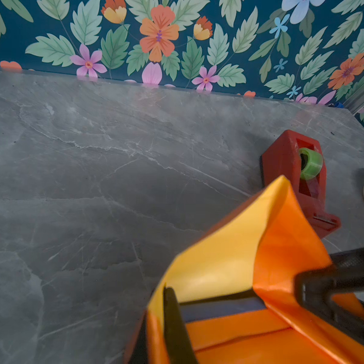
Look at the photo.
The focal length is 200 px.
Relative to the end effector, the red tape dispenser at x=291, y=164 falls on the right.
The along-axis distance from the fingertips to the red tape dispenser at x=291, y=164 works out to 20 centimetres.
